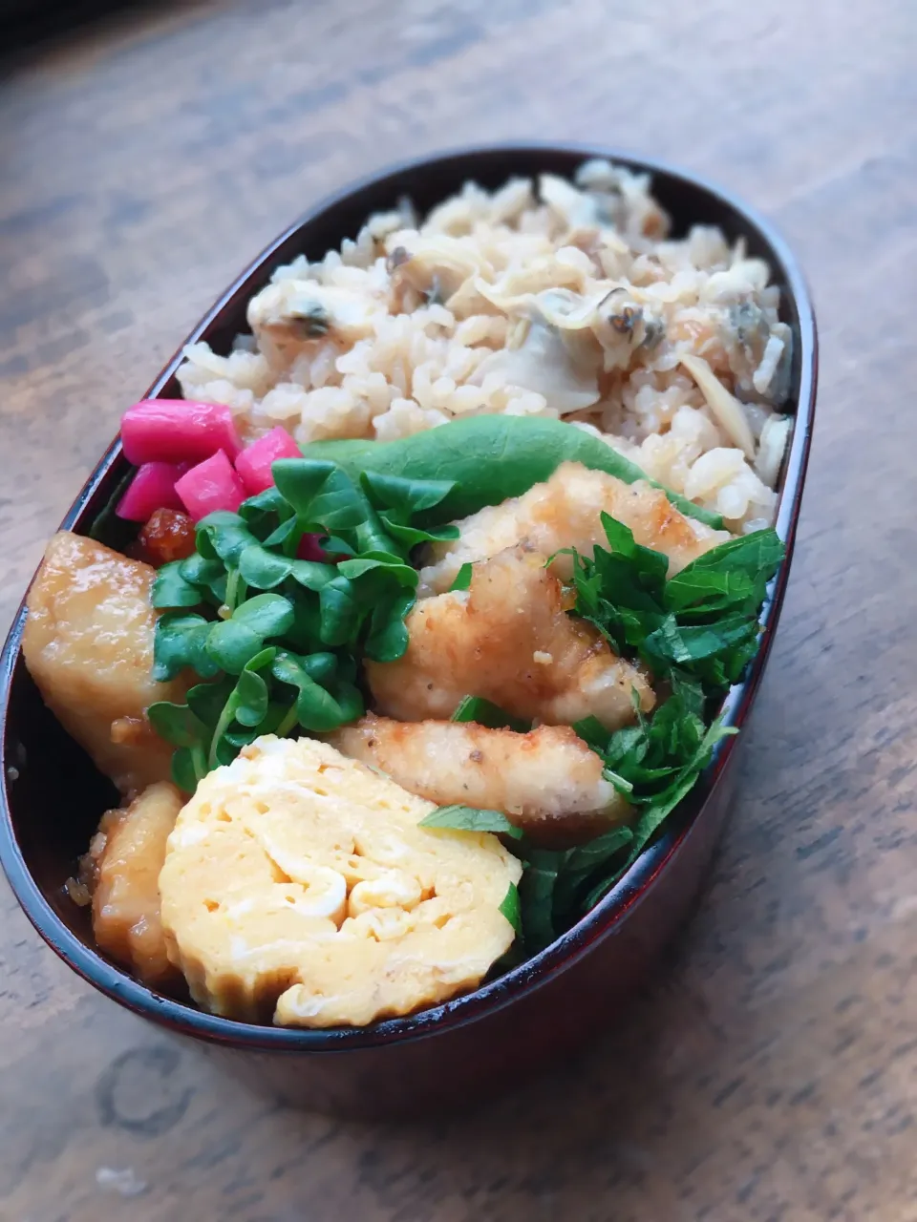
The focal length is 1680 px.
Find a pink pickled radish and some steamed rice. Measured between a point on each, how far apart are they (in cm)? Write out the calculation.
Pink pickled radish: pixel (178, 431), depth ≈ 25.7 cm
Steamed rice: pixel (531, 332), depth ≈ 27.7 cm
Gap across the image ≈ 5.8 cm
Depth gap = 27.7 − 25.7 = 2.0 cm
Total distance = √(gap across the image² + depth gap²) = √(5.8² + 2.0²) = 6.1 cm
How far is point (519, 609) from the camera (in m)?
0.224
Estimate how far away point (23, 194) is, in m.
0.370
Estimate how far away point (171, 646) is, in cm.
23.2
